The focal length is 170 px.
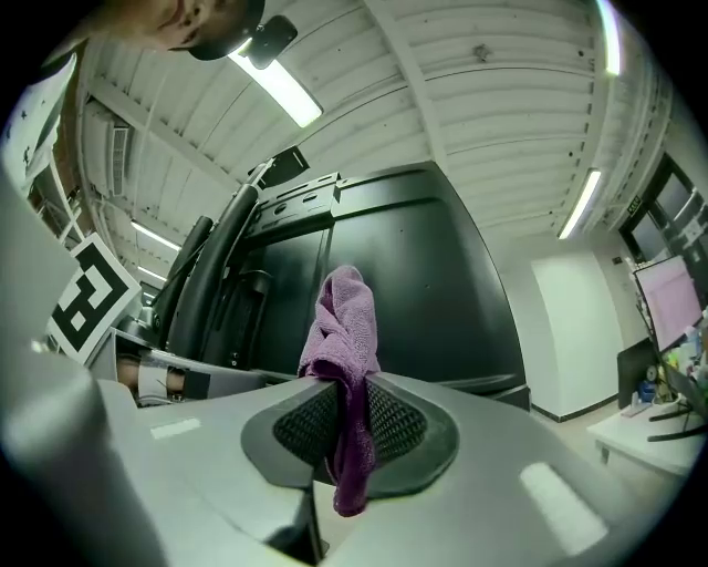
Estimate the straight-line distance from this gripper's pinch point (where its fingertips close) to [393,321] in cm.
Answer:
11.9

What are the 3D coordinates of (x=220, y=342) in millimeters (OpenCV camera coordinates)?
(-256, 111, 263)

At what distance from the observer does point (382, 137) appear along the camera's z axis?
3.884 ft

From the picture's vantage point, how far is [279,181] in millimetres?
610

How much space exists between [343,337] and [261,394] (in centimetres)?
5.8

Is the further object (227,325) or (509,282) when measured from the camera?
(509,282)

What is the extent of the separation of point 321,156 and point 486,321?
1.82 m

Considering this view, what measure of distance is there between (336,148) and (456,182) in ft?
4.17

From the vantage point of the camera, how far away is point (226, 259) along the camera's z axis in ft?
0.84

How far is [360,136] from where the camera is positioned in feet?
3.88

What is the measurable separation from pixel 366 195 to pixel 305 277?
23.8 centimetres

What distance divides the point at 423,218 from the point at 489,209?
2.28m

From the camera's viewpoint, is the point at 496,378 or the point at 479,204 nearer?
the point at 496,378

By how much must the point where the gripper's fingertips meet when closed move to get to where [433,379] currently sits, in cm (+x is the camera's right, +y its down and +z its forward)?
(9.5, 5.1, 5.4)

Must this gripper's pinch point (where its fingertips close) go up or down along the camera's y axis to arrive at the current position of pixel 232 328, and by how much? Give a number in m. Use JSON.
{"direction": "down", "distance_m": 0.031}

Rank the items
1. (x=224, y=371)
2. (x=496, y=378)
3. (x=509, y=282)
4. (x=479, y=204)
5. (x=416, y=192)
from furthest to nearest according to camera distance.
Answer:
(x=509, y=282) → (x=479, y=204) → (x=416, y=192) → (x=496, y=378) → (x=224, y=371)

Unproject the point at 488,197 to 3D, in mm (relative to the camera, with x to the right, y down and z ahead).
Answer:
(1599, -1041, 1532)

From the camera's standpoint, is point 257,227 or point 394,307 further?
point 257,227

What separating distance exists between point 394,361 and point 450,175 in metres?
1.96

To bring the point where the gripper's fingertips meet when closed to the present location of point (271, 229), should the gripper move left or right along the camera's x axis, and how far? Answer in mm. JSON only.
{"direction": "left", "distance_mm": 133}

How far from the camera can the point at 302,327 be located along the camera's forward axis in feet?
0.82

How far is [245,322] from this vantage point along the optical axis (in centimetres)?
28.7

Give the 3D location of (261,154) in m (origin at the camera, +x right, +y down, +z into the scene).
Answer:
(-0.925, -1.316, 1.301)

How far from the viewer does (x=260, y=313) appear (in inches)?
11.52

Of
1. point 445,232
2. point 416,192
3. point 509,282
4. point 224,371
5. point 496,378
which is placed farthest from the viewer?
point 509,282

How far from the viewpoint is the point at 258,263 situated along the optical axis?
381 mm

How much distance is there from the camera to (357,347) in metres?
0.10
